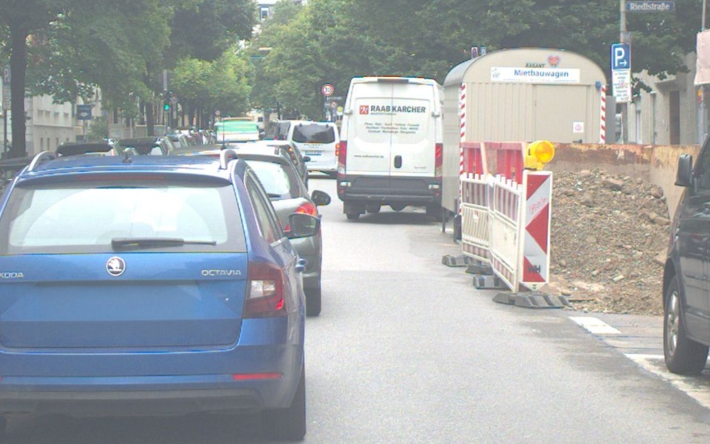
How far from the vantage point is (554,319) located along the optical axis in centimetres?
1951

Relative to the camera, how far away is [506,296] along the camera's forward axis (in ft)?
70.7

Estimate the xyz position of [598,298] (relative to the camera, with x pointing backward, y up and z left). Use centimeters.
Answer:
(-2105, -72, -232)

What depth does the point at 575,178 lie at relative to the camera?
79.7 ft

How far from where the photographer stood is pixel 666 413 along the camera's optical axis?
12738mm

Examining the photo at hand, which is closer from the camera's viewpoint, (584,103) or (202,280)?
(202,280)

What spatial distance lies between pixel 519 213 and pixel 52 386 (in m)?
13.1

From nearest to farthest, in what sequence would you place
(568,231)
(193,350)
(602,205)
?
1. (193,350)
2. (568,231)
3. (602,205)

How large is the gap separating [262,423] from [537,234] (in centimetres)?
1091

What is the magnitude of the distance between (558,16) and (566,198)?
24.8 meters

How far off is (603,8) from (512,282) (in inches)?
923

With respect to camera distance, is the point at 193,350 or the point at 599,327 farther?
the point at 599,327

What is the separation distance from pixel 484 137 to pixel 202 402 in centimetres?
2286

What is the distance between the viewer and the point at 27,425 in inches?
403

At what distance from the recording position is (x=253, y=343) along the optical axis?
10.0 metres

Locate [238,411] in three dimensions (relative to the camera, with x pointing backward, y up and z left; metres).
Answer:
(-9.97, -0.85, 0.53)

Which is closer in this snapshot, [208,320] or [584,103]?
[208,320]

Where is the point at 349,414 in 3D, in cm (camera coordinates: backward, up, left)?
(-1253, -109, 3)

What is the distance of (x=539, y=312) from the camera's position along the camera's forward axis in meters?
20.2

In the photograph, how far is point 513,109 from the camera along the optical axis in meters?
32.5

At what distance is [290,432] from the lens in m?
10.6

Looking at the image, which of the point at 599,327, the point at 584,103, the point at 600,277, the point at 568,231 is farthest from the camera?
the point at 584,103

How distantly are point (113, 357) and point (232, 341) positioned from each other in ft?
1.78
